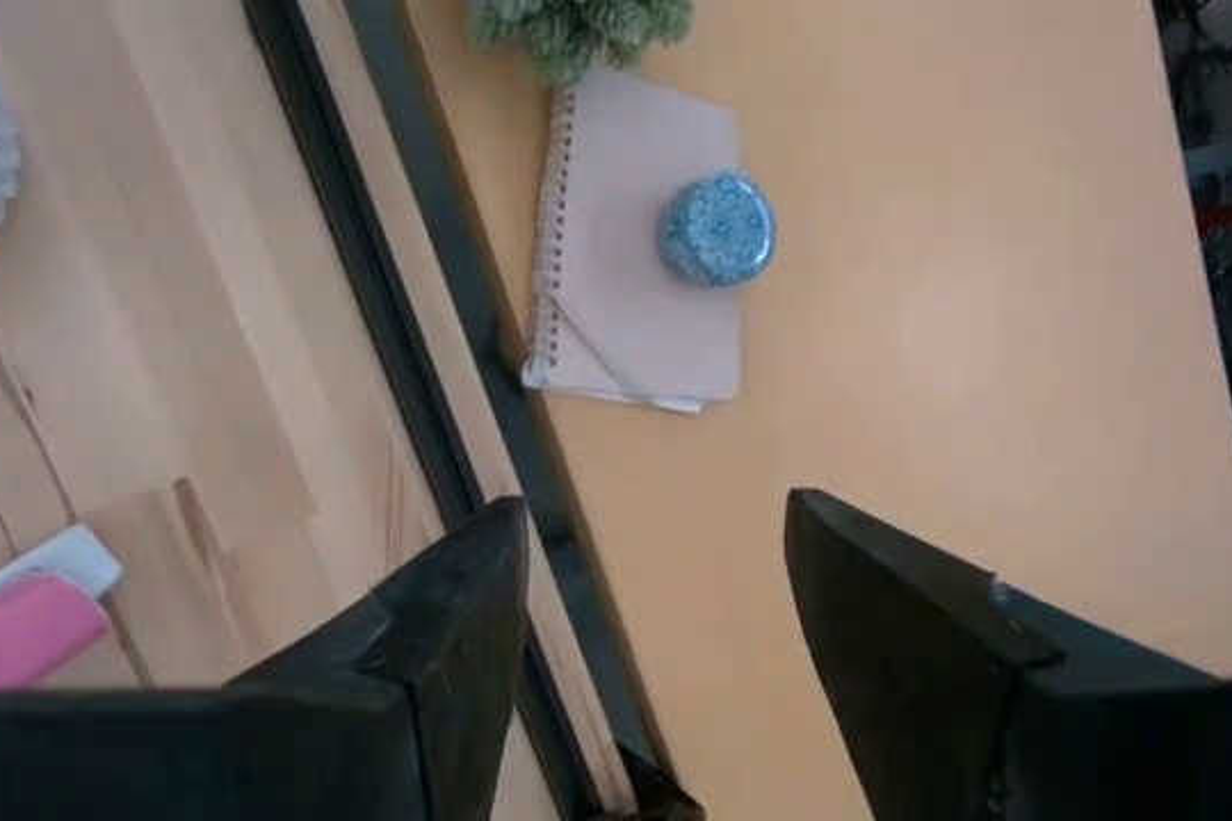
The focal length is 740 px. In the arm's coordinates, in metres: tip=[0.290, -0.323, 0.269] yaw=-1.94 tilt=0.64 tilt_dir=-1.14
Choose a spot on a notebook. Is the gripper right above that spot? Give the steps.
Notebook: pixel (642, 240)
Spot straight below the gripper: (345, 490)
Gap right in the picture ≈ 0.157 m
Gap up in the picture ≈ 0.140 m
Picture right, in the arm's axes = (cos(yaw), sin(yaw)) = (cos(-1.94), sin(-1.94)) = (-0.361, -0.933)
Picture up, in the arm's axes = (-sin(yaw), cos(yaw)) = (0.933, -0.361)
Move = gap right · picture right + gap up · picture up = 0.157 · (-0.361, -0.933) + 0.140 · (0.933, -0.361) = (0.074, -0.197) m
New position = tip + move = (0.290, -0.323) + (0.074, -0.197) = (0.364, -0.520) m
Distance to move = √(0.074² + (-0.197)²) = 0.210 m
Lined up (within 0.02 m)? 0.210 ≥ 0.02, so no
